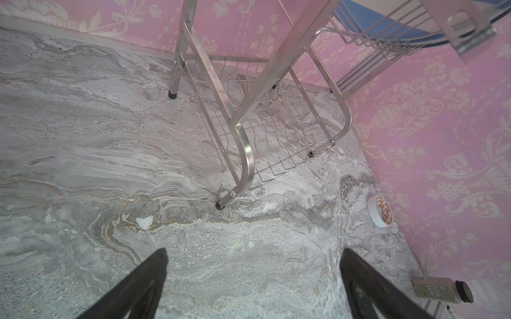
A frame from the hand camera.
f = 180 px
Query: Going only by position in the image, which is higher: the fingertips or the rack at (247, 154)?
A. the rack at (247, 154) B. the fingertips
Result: A
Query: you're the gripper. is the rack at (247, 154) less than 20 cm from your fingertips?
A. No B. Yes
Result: B
